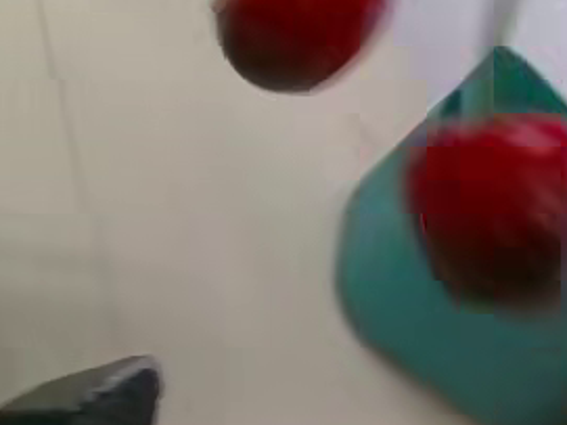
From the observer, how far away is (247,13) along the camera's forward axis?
5.78 inches

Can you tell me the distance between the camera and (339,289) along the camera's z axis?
20.18 inches

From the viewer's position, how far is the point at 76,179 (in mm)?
436

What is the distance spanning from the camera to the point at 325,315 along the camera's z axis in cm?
50.1
